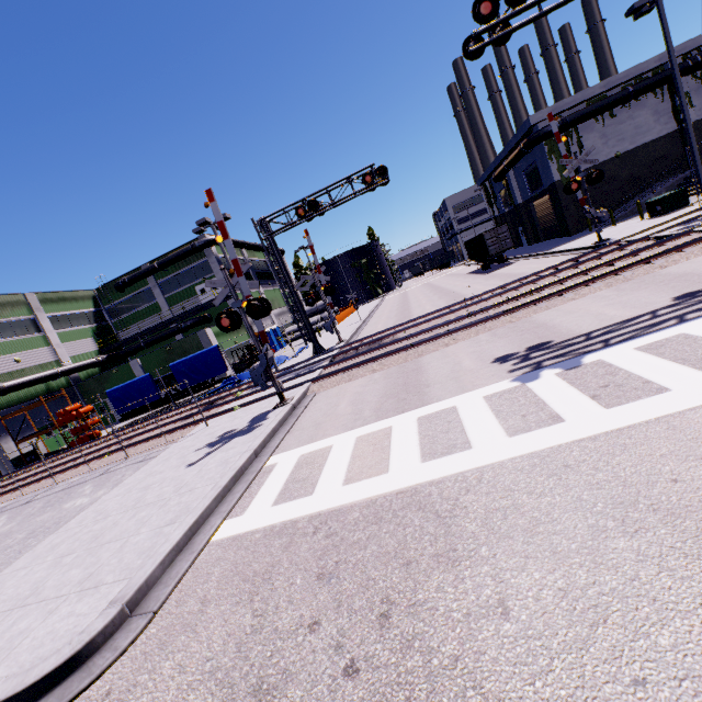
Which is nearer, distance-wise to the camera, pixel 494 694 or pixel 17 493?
pixel 494 694

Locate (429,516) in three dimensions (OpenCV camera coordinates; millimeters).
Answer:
(984, 2070, 4402)

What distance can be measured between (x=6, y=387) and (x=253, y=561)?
118 ft

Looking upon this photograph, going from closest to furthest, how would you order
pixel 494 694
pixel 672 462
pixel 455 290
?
1. pixel 494 694
2. pixel 672 462
3. pixel 455 290

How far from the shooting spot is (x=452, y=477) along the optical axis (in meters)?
4.96

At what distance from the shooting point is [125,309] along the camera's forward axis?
42250 millimetres

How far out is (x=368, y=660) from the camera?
2992 millimetres

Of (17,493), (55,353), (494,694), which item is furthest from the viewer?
(55,353)

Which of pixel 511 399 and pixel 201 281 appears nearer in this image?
pixel 511 399

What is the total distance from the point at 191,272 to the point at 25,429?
21.0 metres

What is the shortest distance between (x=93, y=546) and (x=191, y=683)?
5.07 m

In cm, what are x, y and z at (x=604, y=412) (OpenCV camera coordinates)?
(361, 88, 500)

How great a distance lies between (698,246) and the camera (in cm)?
1116

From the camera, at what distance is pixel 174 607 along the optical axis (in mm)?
4672

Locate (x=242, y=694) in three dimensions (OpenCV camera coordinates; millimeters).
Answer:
(-968, 3081, 3145)

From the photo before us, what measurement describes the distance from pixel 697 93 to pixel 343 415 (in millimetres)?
40019

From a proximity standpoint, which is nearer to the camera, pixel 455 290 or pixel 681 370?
pixel 681 370

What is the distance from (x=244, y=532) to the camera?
5.79 meters

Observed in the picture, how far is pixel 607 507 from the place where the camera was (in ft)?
11.5

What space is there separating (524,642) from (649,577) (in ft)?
3.65

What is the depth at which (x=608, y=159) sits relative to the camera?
29984 mm

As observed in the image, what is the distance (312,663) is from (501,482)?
286 cm

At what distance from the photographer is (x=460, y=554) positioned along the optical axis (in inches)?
144
